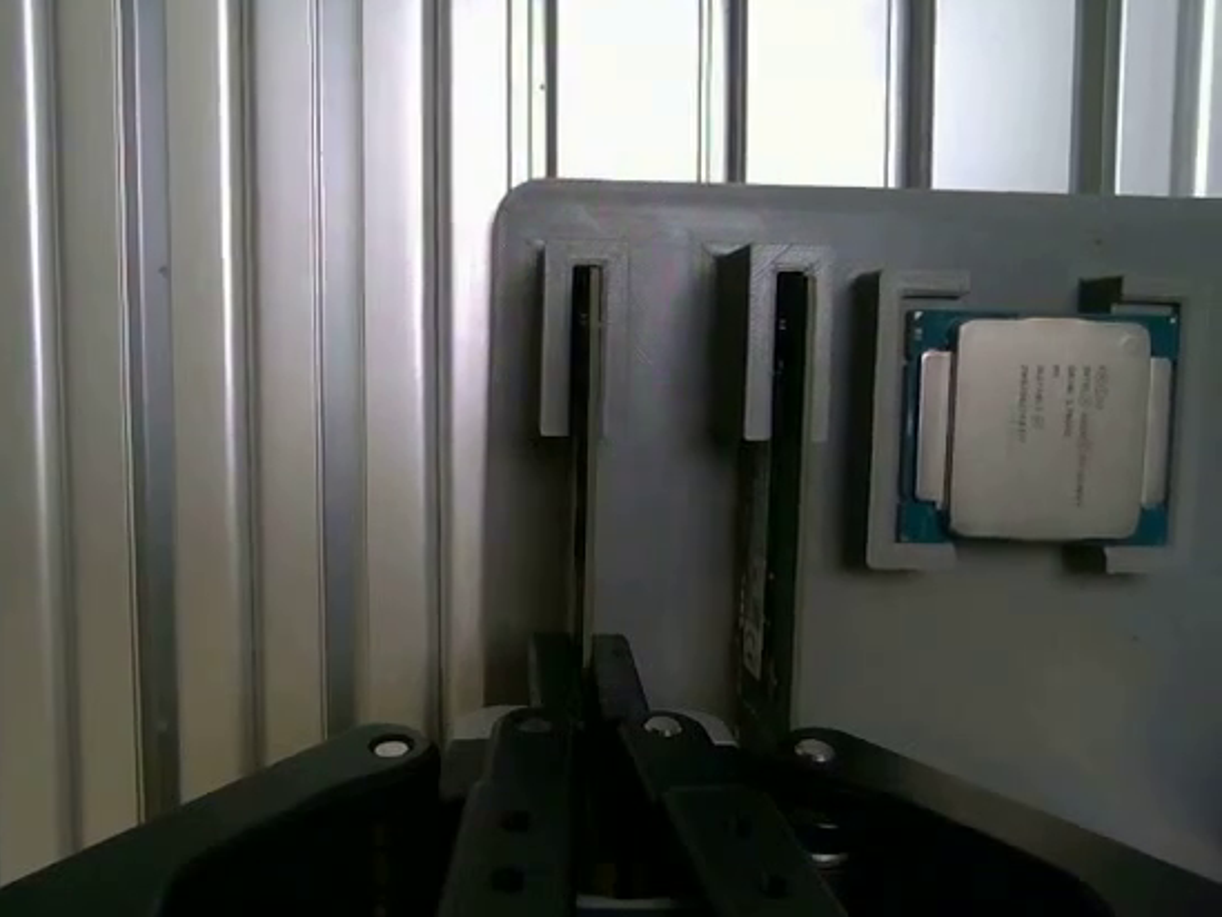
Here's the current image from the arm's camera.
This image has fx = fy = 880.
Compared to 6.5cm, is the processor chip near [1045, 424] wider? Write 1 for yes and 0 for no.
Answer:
0
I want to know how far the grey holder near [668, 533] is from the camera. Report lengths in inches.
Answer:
Roughly 6.9in.
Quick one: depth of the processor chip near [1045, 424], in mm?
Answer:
Roughly 163mm.
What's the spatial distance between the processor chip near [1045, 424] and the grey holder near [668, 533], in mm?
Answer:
Roughly 73mm.
